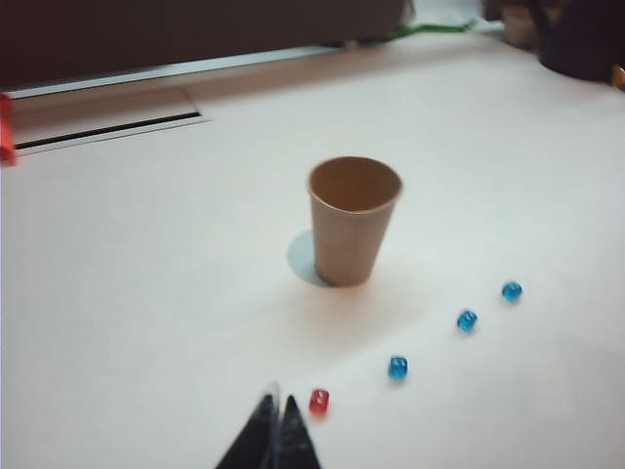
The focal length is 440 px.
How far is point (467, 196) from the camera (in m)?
0.485
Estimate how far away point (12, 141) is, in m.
0.513
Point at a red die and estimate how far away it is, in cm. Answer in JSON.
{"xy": [320, 401], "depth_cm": 28.7}
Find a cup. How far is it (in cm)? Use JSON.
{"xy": [354, 219], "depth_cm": 31.0}
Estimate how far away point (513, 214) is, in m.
0.466
